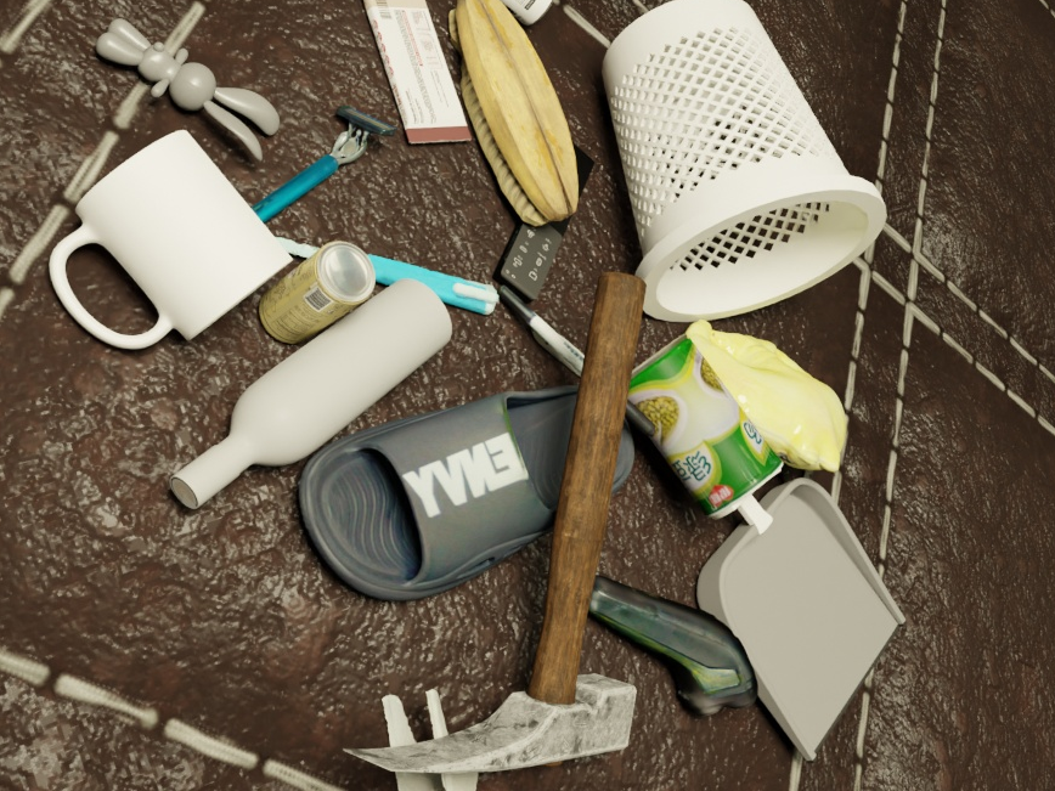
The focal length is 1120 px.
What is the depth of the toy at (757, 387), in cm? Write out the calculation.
Edges: (706, 321), (825, 471)
True size ≈ 15.3 cm
Size in pixels = √((825 - 706)² + (471 - 321)²) = 191 px
Depth = focal length · true size / size in pixels = 1120 · 15.3 / 191 = 89.7 cm
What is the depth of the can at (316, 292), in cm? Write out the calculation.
Edges: (268, 334), (366, 254)
True size ≈ 7.5 cm
Size in pixels = √((366 - 268)² + (334 - 254)²) = 127 px
Depth = focal length · true size / size in pixels = 1120 · 7.5 / 127 = 66.1 cm
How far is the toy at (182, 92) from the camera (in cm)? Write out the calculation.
Edges: (107, 28), (275, 134)
True size ≈ 12.0 cm
Size in pixels = √((275 - 107)² + (134 - 28)²) = 199 px
Depth = focal length · true size / size in pixels = 1120 · 12.0 / 199 = 67.5 cm
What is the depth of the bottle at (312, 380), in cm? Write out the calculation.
Edges: (175, 497), (439, 299)
True size ≈ 19.3 cm
Size in pixels = √((439 - 175)² + (497 - 299)²) = 330 px
Depth = focal length · true size / size in pixels = 1120 · 19.3 / 330 = 65.5 cm
